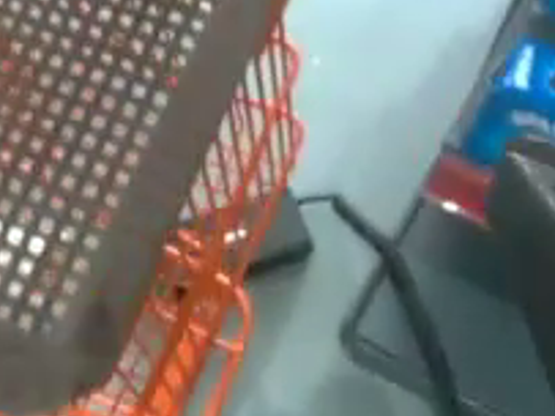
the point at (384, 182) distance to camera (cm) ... 122.0
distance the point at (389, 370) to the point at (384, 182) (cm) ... 26.1
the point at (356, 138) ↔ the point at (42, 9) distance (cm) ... 85.3
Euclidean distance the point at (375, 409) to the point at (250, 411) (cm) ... 14.4
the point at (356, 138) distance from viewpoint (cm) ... 124.7
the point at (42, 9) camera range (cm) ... 42.0
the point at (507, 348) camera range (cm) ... 106.7
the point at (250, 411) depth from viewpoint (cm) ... 106.9
